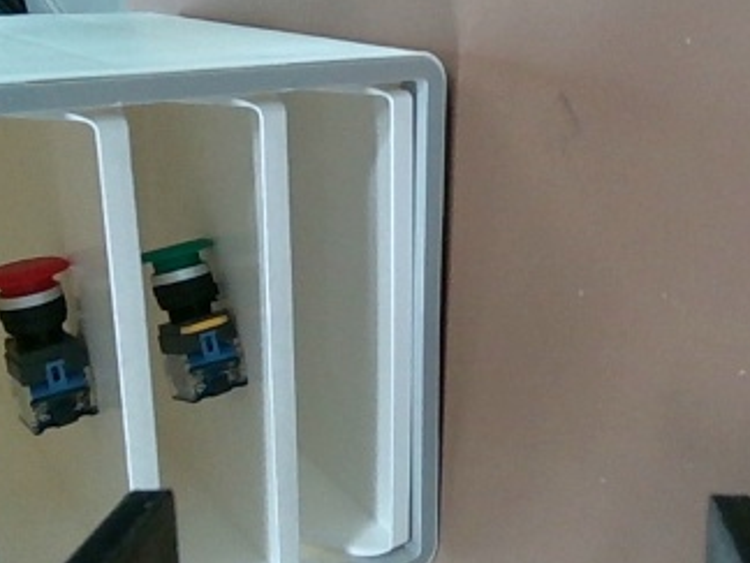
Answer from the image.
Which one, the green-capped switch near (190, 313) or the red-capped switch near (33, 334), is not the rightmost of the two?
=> the red-capped switch
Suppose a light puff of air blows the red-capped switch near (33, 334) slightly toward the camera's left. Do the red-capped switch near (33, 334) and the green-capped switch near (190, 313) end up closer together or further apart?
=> further apart
